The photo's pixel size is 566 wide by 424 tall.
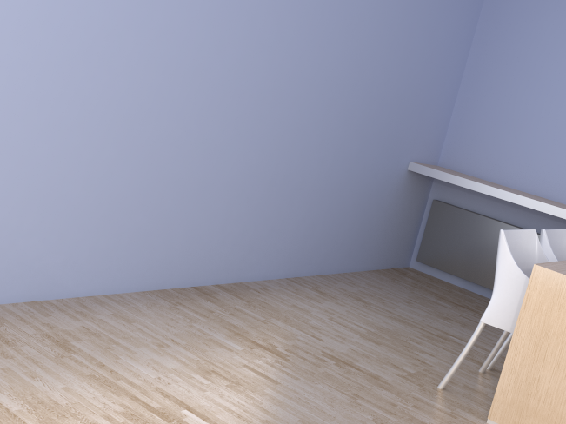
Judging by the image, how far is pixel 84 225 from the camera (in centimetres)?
350

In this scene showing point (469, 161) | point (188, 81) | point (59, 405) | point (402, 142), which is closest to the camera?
point (59, 405)

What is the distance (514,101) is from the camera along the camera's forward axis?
18.4 feet

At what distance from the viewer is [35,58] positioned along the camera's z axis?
10.1 feet

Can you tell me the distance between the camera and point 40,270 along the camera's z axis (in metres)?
3.39

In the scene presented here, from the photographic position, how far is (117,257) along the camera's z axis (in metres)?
3.71

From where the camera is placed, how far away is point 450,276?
5889mm

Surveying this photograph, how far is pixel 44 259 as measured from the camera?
3393mm

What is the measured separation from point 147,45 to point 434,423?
204cm

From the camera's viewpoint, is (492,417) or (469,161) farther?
(469,161)

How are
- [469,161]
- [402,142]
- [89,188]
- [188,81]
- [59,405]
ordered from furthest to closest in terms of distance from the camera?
[469,161] → [402,142] → [188,81] → [89,188] → [59,405]

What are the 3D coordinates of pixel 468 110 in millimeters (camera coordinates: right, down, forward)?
(1422, -778, 5822)

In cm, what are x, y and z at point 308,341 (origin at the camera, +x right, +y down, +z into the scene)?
(12, 63, 376)

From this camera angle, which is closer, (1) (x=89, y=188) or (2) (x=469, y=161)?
(1) (x=89, y=188)

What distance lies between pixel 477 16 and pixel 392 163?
4.54 ft

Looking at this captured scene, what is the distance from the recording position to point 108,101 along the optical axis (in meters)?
3.39

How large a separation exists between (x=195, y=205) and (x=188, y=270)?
1.19ft

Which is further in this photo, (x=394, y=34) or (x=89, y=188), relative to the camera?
(x=394, y=34)

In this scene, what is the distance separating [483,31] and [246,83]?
8.32 ft

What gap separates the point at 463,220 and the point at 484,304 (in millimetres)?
674

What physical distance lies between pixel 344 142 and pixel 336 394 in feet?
6.84

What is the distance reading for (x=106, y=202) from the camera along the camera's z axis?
355 centimetres

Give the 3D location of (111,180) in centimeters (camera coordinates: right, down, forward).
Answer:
(-77, -14, 354)
